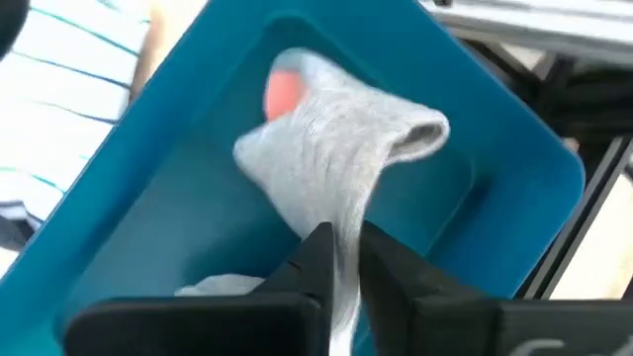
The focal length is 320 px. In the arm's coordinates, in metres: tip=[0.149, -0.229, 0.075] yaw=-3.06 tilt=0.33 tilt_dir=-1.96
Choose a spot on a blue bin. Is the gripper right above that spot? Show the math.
Blue bin: at (495, 148)
Spot straight below the gripper: (312, 203)
Gap right in the picture ≈ 0.107 m
Gap up in the picture ≈ 0.033 m
Picture right, in the arm's axes = (cos(yaw), sin(yaw)) = (cos(-3.06), sin(-3.06)) = (-0.997, -0.082)
Picture up, in the arm's axes = (-sin(yaw), cos(yaw)) = (0.082, -0.997)
Move = gap right * picture right + gap up * picture up = 0.107 * (-0.997, -0.082) + 0.033 * (0.082, -0.997) = (-0.104, -0.042) m
New position = tip + move = (0.149, -0.229) + (-0.104, -0.042) = (0.045, -0.271) m
Distance to move = sqrt((-0.104)^2 + (-0.042)^2) = 0.112 m
Lined up (within 0.02 m)? 0.112 >= 0.02, so no
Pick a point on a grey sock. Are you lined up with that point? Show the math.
Grey sock: at (336, 148)
Spot straight below the gripper: (312, 203)
Gap right in the picture ≈ -0.003 m
Gap up in the picture ≈ 0.030 m
Picture right, in the arm's axes = (cos(yaw), sin(yaw)) = (cos(-3.06), sin(-3.06)) = (-0.997, -0.082)
Picture up, in the arm's axes = (-sin(yaw), cos(yaw)) = (0.082, -0.997)
Move = gap right * picture right + gap up * picture up = -0.003 * (-0.997, -0.082) + 0.030 * (0.082, -0.997) = (0.005, -0.030) m
New position = tip + move = (0.149, -0.229) + (0.005, -0.030) = (0.154, -0.259) m
Distance to move = sqrt(0.005^2 + (-0.030)^2) = 0.030 m
Lined up (within 0.02 m)? 0.030 >= 0.02, so no
